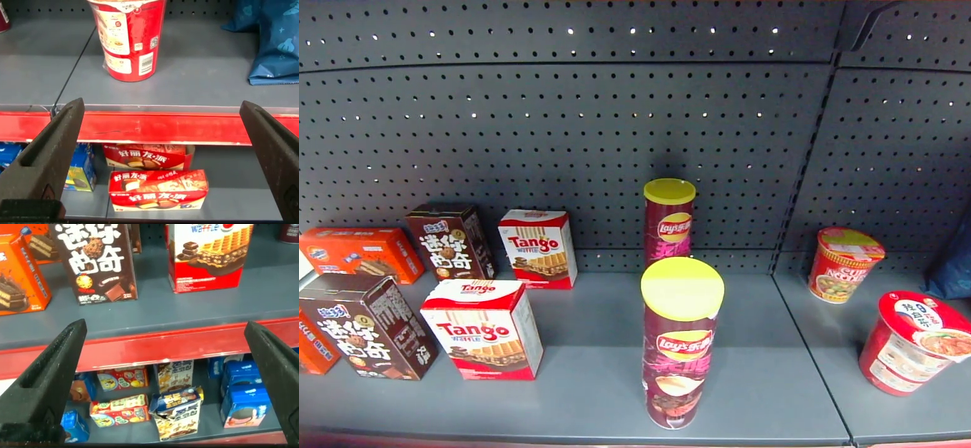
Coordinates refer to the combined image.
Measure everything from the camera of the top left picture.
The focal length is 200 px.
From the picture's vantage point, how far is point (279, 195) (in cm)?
8.7

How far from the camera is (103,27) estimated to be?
0.231m

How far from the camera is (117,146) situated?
540 mm

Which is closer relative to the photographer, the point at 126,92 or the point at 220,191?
the point at 126,92

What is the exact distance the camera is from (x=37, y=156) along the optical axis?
8.1 cm

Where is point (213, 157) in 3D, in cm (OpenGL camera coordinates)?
(19.9, -14.1, -63.8)

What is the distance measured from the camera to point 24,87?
27.9 centimetres

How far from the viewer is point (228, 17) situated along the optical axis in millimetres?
477

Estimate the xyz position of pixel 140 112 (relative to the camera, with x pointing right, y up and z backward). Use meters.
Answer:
(-0.011, -0.001, -0.241)

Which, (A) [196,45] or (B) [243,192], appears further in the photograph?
(B) [243,192]

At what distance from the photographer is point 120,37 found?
0.757 feet

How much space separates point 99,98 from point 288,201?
21.8cm

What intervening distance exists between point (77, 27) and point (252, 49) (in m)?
0.335

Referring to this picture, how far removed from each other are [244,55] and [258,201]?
423mm

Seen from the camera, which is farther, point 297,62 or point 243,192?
point 243,192

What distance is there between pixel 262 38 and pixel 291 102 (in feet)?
0.368

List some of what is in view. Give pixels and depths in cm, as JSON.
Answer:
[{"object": "red snack box", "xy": [156, 190], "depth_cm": 46.5}, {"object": "red noodle cup", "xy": [128, 37], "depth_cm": 23.0}, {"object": "blue bag", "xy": [293, 40], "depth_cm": 24.5}]

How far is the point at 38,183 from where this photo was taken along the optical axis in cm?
7.1
